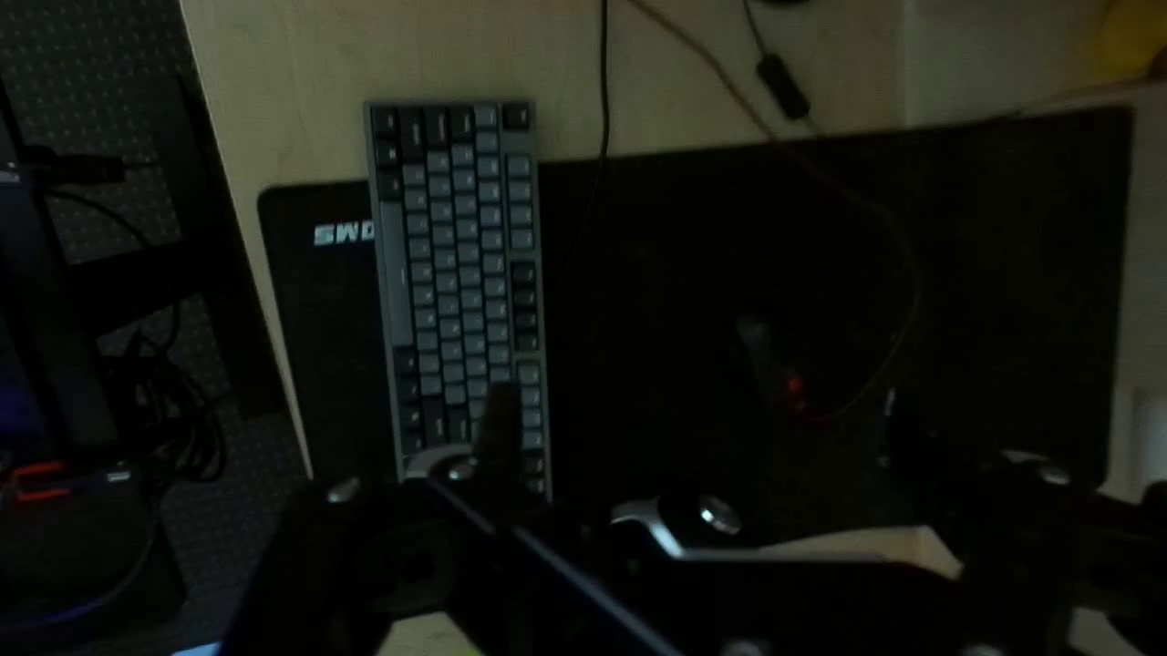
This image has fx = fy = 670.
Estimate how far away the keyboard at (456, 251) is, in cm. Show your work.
True span ≈ 27.2 cm
Edges: (449, 103), (465, 442)
Span in the image = sqrt((465 - 449)^2 + (442 - 103)^2) = 339 px
Depth = focal length * true span / span in the image = 670 * 27.2 / 339 = 53.8 cm
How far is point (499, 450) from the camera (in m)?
0.126
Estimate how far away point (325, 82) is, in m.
0.513
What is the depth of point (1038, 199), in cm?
63.9
